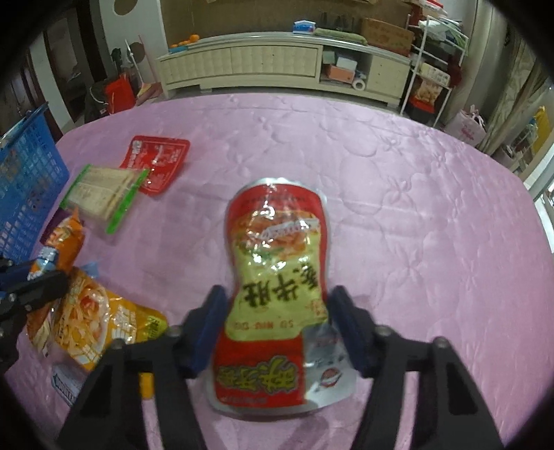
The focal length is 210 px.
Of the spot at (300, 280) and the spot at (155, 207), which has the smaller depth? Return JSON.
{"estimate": "spot at (300, 280)"}
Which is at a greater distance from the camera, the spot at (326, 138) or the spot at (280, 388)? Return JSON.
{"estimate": "spot at (326, 138)"}
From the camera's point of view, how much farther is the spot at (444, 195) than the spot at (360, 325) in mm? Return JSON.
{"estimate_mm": 87}
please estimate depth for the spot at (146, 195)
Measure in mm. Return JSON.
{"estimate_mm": 162}
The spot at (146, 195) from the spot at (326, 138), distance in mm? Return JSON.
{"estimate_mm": 183}
